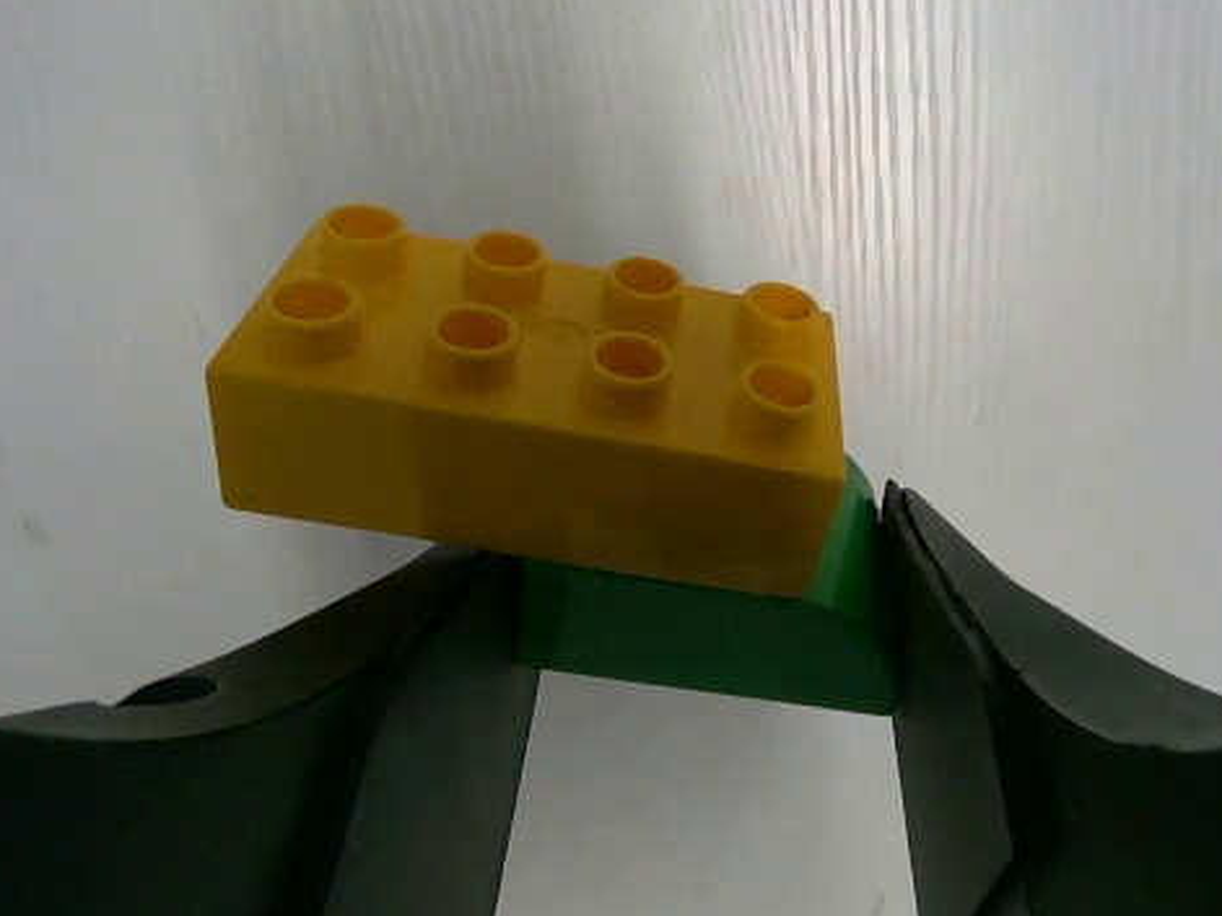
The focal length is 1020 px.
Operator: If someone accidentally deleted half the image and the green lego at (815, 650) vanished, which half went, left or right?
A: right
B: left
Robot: A
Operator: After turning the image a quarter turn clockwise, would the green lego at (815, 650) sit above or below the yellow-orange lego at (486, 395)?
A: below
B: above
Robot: A
